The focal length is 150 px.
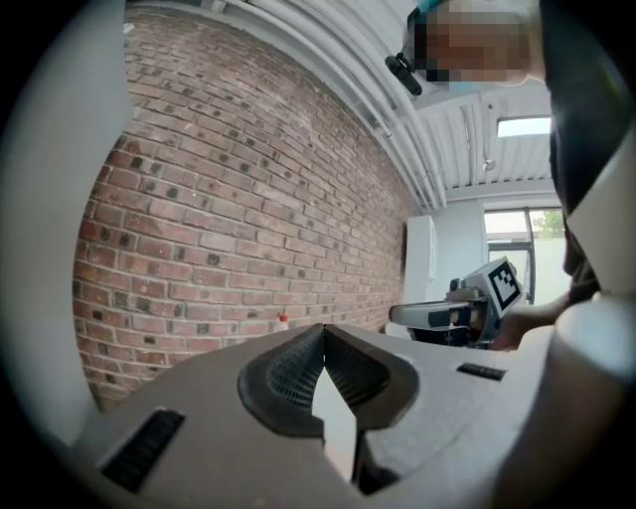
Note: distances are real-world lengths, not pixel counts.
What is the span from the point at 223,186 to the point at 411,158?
1.967 metres

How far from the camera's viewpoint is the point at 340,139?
86.7 centimetres

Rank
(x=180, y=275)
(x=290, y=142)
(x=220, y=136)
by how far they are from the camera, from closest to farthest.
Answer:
(x=180, y=275)
(x=220, y=136)
(x=290, y=142)

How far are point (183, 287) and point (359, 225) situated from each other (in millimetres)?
973

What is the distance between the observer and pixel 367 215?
1059 millimetres

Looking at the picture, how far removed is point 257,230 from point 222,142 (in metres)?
0.364

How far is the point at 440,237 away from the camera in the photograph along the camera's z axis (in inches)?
86.81

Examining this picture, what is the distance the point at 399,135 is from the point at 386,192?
64.5cm

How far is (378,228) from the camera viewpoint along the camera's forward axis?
1.173 m

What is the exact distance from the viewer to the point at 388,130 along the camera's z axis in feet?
3.612

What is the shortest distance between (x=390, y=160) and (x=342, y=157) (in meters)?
0.976

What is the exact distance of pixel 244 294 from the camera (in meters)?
0.502

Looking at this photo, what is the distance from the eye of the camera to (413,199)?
2080mm

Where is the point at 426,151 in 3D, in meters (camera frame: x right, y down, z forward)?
(1.256, -1.186, 1.340)

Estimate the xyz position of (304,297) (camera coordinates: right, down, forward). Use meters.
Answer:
(-0.070, 0.212, 0.683)

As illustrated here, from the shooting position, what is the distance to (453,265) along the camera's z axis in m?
2.011

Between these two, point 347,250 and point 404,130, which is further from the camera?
point 404,130

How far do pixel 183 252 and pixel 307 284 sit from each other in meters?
0.511

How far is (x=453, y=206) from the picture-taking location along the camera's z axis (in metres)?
2.109

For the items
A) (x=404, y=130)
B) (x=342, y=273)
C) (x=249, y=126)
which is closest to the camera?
(x=249, y=126)

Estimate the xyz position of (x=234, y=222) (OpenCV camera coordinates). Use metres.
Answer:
(-0.298, -0.106, 0.477)

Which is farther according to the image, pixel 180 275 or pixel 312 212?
pixel 312 212

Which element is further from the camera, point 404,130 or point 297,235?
point 404,130
